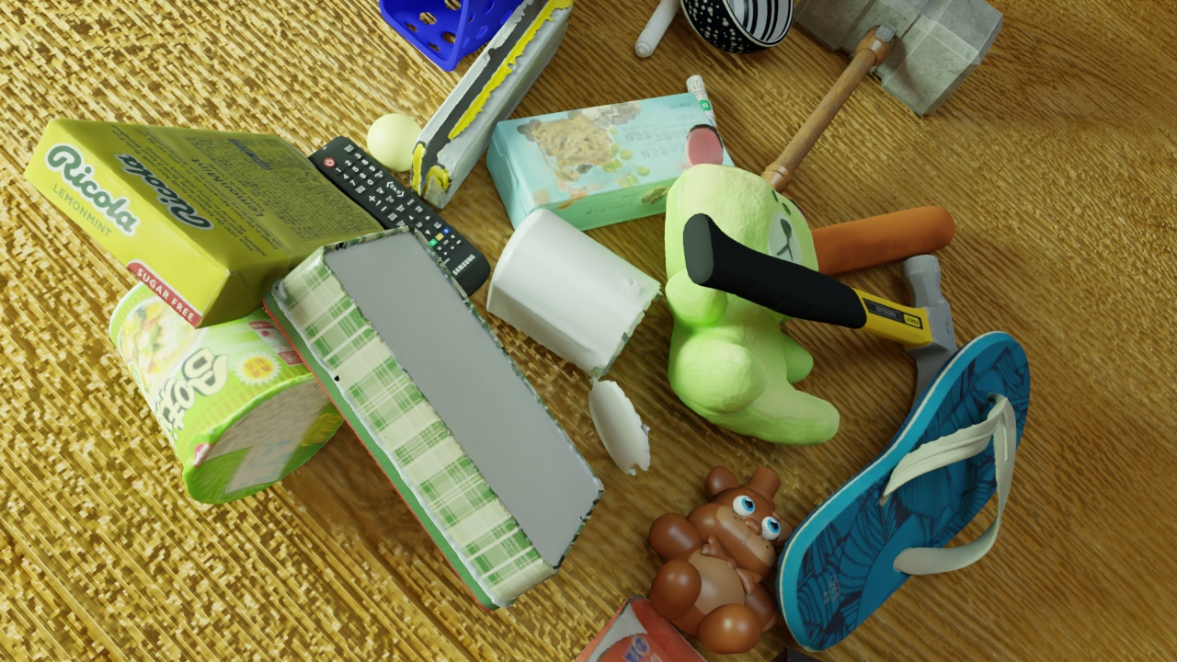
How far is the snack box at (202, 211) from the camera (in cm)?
48.4
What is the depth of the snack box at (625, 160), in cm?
63.0
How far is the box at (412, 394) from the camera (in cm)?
46.6
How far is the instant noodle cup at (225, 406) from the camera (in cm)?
46.5
